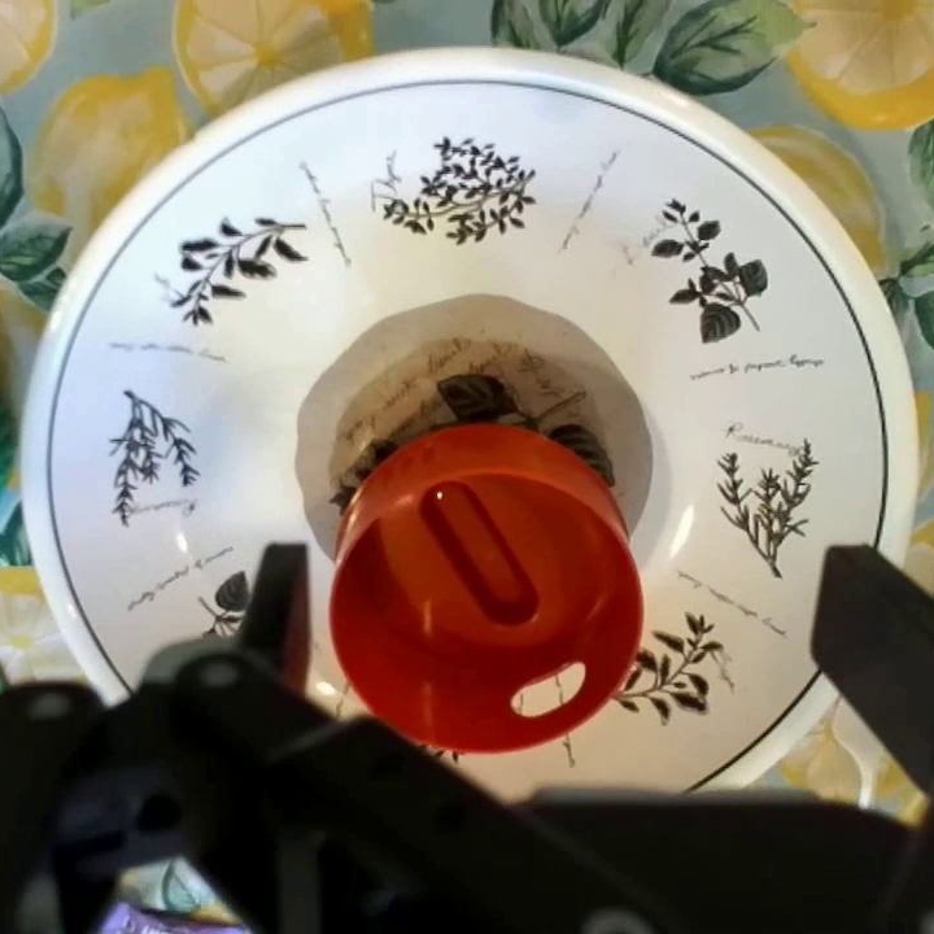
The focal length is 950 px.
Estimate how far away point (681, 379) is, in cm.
38.7
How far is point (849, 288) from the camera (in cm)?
31.7
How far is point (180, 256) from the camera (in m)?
0.353
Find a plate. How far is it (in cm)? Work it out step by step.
Pixel: (471, 235)
Edges: (55, 305), (909, 520)
Size in the image = √((909 − 55)² + (520 − 305)²) = 881 px
Physical size ≈ 31.3 cm
Distance = focal length × physical size ÷ size in the image = 950 × 31.3 ÷ 881 = 33.8 cm
